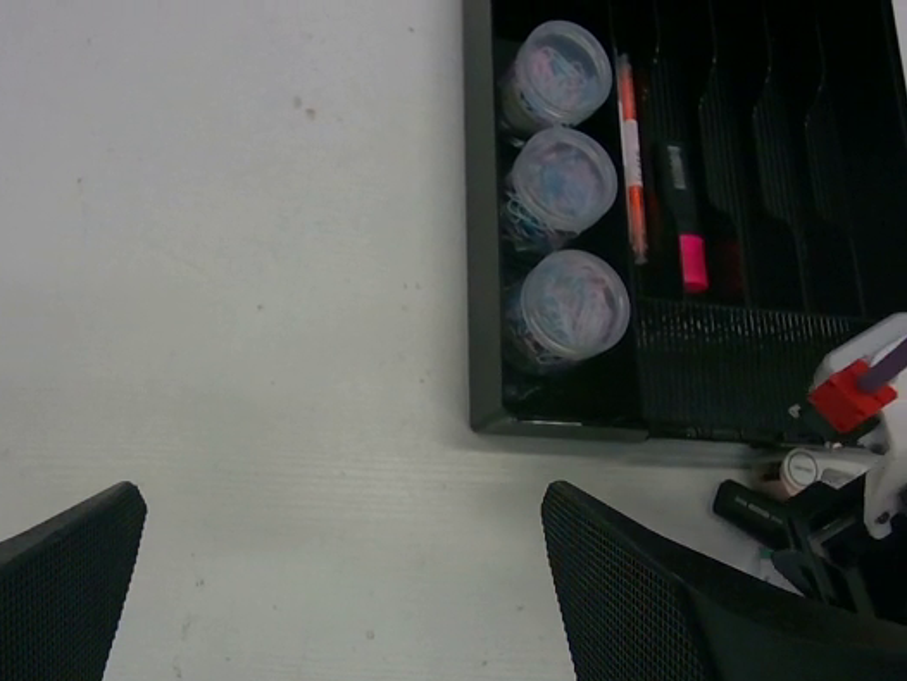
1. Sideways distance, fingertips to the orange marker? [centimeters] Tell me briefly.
18.4 centimetres to the right, roughly.
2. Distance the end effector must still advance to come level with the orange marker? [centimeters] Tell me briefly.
About 38.6 centimetres.
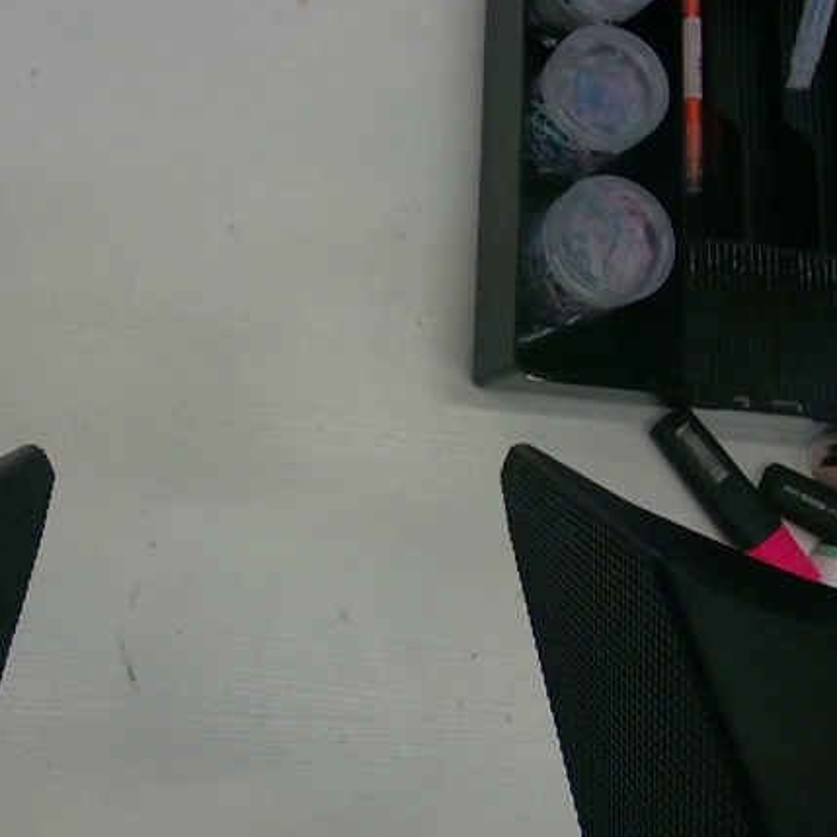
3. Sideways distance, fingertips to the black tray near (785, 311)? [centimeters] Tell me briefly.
25.7 centimetres to the right, roughly.
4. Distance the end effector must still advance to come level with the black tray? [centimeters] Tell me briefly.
About 20.3 centimetres.
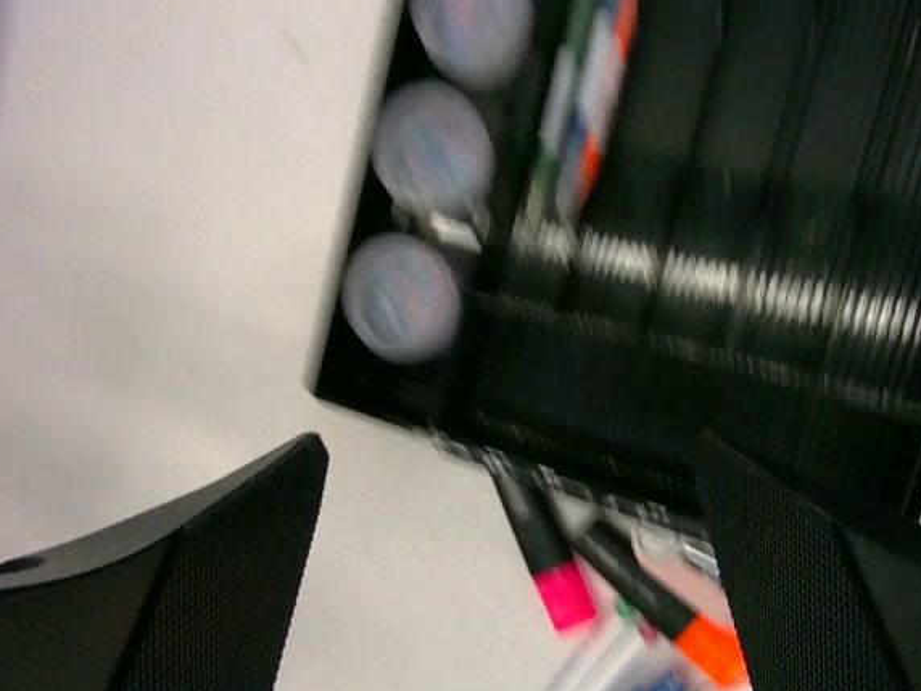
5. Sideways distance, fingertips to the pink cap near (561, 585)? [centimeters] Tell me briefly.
2.6 centimetres to the right, roughly.
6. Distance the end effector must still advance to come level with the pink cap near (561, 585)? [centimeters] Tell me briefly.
About 4.2 centimetres.
